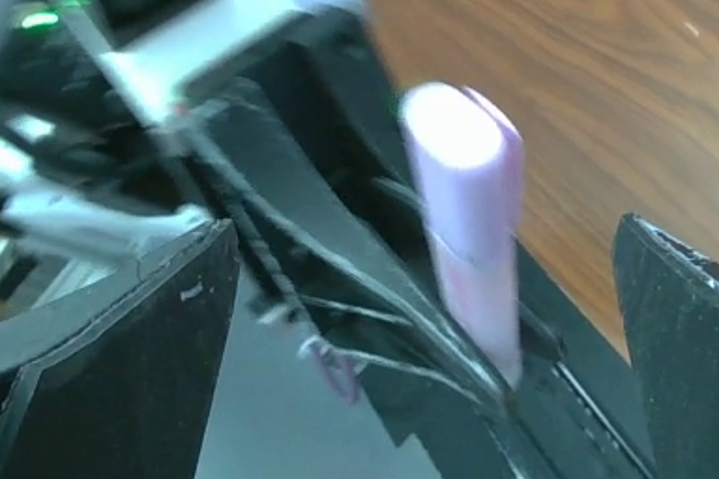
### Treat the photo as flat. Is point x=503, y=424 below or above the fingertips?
Below.

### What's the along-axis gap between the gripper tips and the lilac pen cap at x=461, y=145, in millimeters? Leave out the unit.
13

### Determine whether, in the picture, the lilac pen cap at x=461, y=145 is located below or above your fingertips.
Above.

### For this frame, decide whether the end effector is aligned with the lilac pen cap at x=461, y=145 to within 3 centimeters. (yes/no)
Yes.

